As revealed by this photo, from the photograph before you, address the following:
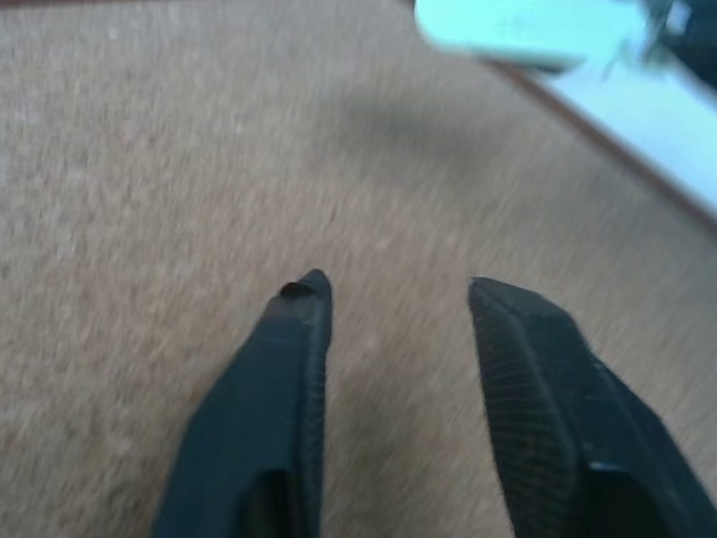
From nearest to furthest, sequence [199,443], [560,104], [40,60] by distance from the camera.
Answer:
[199,443]
[40,60]
[560,104]

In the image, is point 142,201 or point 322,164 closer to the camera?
point 142,201

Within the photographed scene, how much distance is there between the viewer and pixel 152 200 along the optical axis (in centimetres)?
15.2

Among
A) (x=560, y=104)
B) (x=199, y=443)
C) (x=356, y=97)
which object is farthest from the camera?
(x=560, y=104)

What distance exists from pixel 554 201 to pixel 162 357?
17.1 cm

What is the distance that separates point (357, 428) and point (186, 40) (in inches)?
6.42

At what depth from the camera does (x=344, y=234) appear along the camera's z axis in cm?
17.1

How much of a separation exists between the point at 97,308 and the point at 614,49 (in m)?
0.144

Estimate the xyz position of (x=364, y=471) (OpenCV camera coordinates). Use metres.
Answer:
(0.001, 0.044, 0.122)

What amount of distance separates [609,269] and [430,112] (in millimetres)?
99

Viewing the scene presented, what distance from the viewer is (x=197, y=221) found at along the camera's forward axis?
0.153 metres

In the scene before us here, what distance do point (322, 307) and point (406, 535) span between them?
60 mm

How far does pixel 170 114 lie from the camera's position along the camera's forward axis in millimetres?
178

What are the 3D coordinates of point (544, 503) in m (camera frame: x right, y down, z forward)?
(0.022, 0.027, 0.066)

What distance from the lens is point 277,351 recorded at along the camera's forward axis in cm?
7.2

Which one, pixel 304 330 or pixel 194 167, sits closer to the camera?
pixel 304 330

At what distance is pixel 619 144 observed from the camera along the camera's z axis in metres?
0.297

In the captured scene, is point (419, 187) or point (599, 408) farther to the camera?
point (419, 187)

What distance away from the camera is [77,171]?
14.9 centimetres

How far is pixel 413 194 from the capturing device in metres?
0.198

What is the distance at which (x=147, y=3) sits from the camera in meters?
0.219

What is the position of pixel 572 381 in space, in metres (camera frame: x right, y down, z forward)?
(0.025, 0.013, 0.067)

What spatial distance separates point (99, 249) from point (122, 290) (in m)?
0.014
